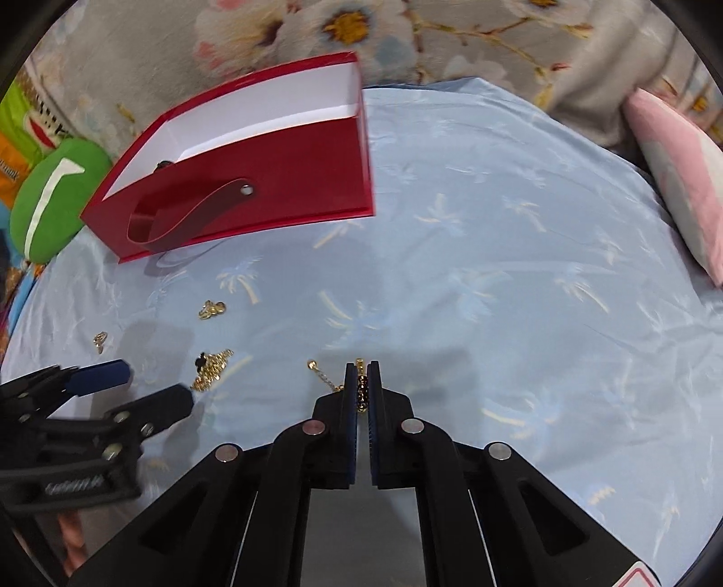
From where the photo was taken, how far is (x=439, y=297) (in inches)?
6.92

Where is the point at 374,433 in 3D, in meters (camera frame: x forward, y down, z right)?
(0.080, 0.040, 0.004)

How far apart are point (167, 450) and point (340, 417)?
134 mm

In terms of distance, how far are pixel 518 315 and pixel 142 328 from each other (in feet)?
0.966

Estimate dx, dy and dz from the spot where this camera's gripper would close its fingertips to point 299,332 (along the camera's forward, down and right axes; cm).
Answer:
(4.2, -1.8, -4.1)

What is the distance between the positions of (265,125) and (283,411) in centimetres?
39.9

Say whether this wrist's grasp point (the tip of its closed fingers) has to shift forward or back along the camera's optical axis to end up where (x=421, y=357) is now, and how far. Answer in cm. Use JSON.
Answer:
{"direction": "forward", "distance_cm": 2.4}

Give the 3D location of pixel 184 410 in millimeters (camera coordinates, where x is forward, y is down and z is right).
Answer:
(116, 56, -93)

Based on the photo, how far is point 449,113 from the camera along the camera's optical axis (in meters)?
0.308

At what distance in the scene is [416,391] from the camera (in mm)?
142

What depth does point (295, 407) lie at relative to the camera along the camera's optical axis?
14.2 cm

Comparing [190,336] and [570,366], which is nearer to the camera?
[570,366]

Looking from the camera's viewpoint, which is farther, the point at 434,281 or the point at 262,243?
the point at 262,243

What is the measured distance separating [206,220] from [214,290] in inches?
2.39

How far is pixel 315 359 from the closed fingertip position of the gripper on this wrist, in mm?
42

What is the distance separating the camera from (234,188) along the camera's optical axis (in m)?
0.192

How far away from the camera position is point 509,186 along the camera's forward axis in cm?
24.7

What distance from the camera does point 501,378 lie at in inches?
5.50

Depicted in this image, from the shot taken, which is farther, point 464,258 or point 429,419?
point 464,258

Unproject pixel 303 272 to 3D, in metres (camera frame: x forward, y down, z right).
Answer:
(0.202, -0.023, -0.044)

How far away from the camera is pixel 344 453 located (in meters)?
0.071

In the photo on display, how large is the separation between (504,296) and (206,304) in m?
0.217

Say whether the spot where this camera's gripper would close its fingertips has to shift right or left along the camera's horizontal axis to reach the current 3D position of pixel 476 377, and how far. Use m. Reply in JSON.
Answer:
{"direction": "right", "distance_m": 0.062}

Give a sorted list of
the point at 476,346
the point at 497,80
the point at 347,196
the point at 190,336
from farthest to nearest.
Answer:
the point at 497,80
the point at 347,196
the point at 190,336
the point at 476,346

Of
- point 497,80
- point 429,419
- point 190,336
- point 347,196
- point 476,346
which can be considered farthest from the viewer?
point 497,80

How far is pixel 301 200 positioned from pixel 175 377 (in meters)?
0.169

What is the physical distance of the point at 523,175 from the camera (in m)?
0.258
